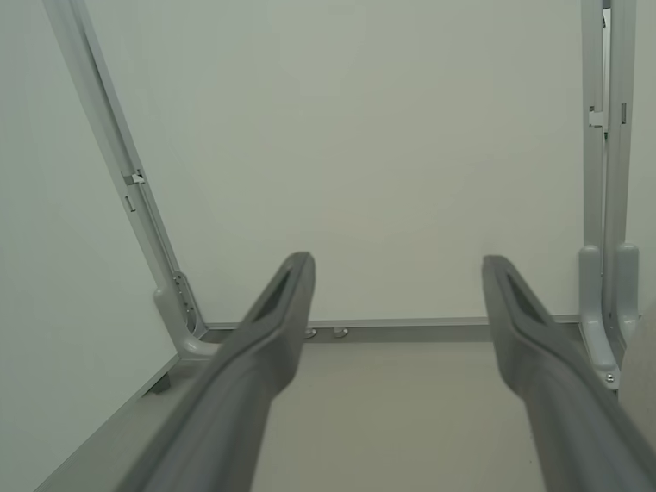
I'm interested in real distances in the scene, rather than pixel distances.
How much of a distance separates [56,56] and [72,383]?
603mm

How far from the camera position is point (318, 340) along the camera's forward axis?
111.6 cm

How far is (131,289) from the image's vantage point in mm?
953

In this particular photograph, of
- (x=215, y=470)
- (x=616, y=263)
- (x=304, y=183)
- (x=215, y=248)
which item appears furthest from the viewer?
(x=215, y=248)

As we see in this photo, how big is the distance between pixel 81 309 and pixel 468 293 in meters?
0.76

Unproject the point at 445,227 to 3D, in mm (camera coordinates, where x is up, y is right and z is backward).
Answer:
(36, 242, -849)

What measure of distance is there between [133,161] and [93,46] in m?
0.25

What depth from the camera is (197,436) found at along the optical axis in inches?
2.71

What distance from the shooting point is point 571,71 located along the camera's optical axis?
66.2cm

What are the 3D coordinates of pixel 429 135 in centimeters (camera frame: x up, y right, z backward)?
(21.1, 19.5, -78.6)

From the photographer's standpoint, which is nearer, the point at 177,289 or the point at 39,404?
the point at 39,404

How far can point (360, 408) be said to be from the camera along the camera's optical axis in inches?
33.68

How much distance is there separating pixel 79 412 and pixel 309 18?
0.84m

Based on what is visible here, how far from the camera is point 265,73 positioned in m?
0.84

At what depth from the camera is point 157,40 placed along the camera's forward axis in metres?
0.89

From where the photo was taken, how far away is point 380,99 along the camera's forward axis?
791 millimetres

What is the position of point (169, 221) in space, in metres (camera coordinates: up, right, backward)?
(0.061, -0.383, -1.078)

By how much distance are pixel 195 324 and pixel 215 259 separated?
0.20 m

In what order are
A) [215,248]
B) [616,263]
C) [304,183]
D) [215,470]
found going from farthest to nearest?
[215,248], [304,183], [616,263], [215,470]

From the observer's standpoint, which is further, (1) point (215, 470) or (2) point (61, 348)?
(2) point (61, 348)

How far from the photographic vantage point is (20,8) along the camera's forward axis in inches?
29.71

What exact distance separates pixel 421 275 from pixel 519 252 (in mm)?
212

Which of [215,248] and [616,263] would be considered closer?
[616,263]
